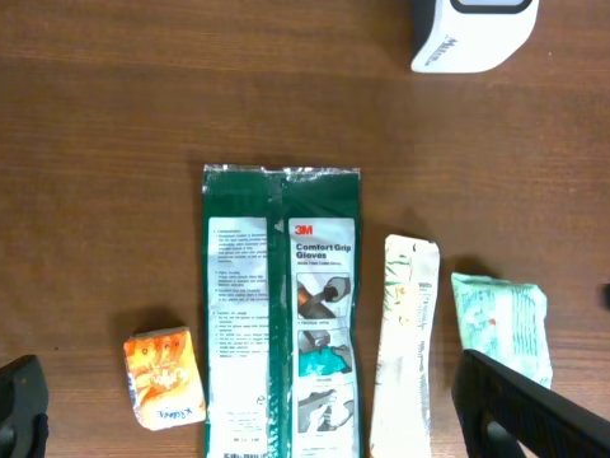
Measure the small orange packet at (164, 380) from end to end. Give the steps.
True span ≈ 7.6 cm
Edge pixels: (154, 331), (173, 424)
Span in pixels = √((173 - 154)² + (424 - 331)²) = 95 px
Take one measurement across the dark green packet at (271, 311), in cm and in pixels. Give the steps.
True span ≈ 12.8 cm
Edge pixels: (205, 312), (354, 310)
Span in pixels = √((354 - 205)² + (312 - 310)²) = 149 px
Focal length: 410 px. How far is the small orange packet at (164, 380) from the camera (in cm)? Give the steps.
Depth = focal length × true span / span in pixels = 410 × 7.6 / 95 = 32.8 cm
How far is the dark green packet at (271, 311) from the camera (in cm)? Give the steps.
Depth = focal length × true span / span in pixels = 410 × 12.8 / 149 = 35.2 cm
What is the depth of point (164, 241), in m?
0.36
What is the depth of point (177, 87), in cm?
37.0
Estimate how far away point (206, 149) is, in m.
0.37
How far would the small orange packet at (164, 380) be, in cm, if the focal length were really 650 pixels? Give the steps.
Depth = focal length × true span / span in pixels = 650 × 7.6 / 95 = 52.0 cm
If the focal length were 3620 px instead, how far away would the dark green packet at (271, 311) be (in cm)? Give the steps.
Depth = focal length × true span / span in pixels = 3620 × 12.8 / 149 = 311.0 cm
